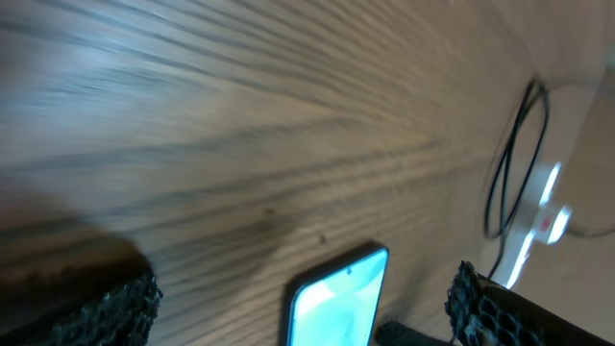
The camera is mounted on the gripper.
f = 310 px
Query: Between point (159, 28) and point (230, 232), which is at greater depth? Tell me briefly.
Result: It's point (230, 232).
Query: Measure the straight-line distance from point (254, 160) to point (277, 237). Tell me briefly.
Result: About 38 millimetres, straight-line.
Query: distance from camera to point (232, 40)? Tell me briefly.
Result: About 95 millimetres.
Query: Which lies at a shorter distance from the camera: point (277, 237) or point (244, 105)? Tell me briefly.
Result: Point (244, 105) sits closer.
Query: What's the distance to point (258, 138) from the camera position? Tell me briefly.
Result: I'd say 112 millimetres.
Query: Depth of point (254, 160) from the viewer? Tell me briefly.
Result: Approximately 114 millimetres.
